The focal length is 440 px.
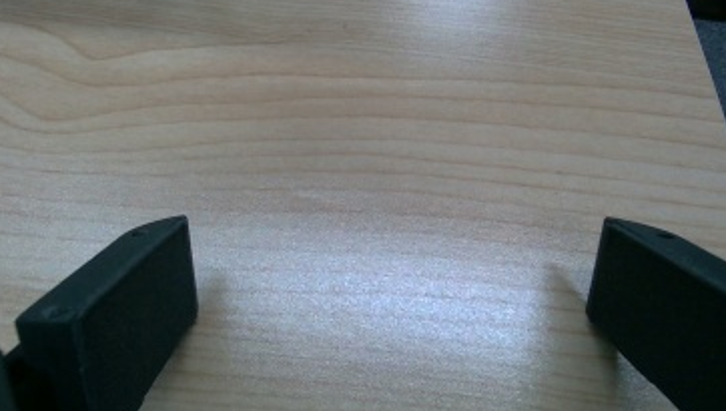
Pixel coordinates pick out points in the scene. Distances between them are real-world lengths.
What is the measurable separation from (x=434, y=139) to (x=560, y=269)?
47mm

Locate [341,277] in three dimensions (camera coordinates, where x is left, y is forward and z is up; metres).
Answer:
(0.005, 0.102, -0.017)

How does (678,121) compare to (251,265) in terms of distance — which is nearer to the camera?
(251,265)

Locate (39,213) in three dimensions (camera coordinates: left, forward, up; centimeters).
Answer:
(8.3, 10.8, -0.2)

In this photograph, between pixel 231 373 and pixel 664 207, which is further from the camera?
pixel 664 207

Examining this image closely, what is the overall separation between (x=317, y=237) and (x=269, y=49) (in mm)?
67

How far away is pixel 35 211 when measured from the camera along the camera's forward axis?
0.109 meters

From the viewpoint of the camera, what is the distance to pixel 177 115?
12.4 centimetres

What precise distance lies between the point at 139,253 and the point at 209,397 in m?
0.039

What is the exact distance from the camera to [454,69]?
0.134 m

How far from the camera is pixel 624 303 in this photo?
7.8 centimetres

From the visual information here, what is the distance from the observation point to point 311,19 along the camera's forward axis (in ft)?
0.471

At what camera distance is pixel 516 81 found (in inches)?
5.20

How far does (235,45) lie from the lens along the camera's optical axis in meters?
0.137

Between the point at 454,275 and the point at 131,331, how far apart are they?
0.224 ft

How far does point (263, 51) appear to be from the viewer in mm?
136

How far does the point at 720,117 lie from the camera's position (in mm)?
127

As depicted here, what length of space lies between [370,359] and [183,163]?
7.1cm

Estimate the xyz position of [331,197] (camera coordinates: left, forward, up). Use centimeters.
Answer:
(0.8, 11.2, 0.2)

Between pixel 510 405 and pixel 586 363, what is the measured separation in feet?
0.064
